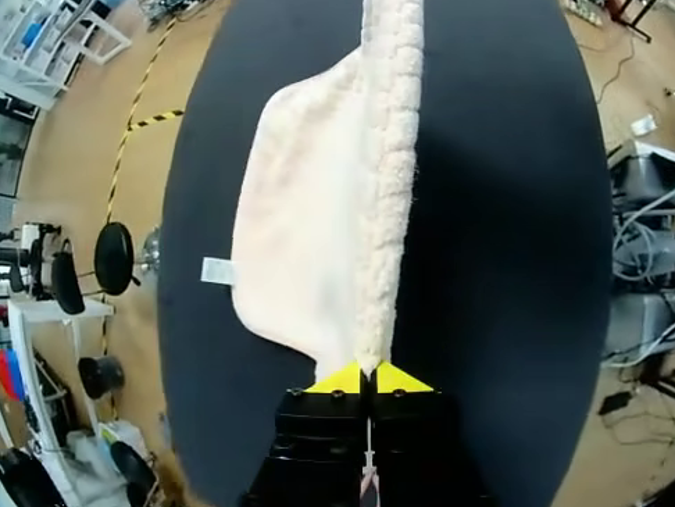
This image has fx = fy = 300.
Give the depth of the towel at <325, 210> relative to the camera. (Unit: centimetres) -> 36.0 cm.
Which is more close to camera, point <471, 127> or point <179, 432>? -> Point <471, 127>.
Does the gap between the lens and point <478, 129> exceed 20 cm? Write 1 for yes and 0 for no. -> 1
Report the depth value at point <572, 420>. (Unit: centimetres) -> 27.1 cm.
Tell me the distance from the camera to point <572, 222>. (Unit: centimetres) -> 29.0 cm.
Say the depth of point <270, 243>. (Unit: centimetres) -> 37.4 cm.
